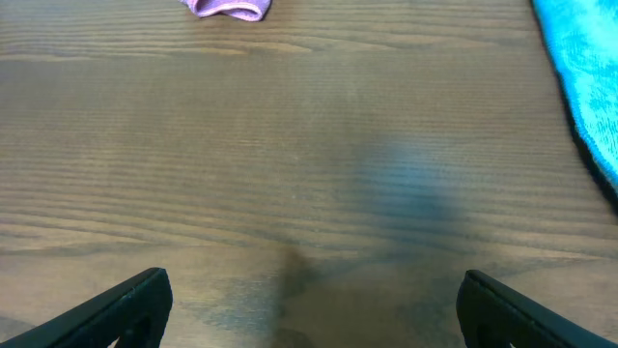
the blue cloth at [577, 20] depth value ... 26 cm
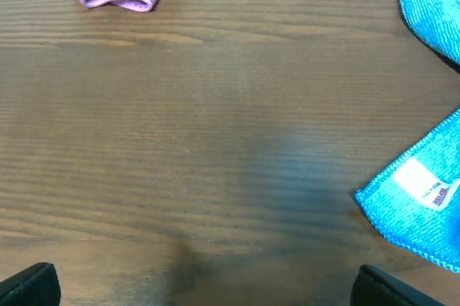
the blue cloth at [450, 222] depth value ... 18 cm
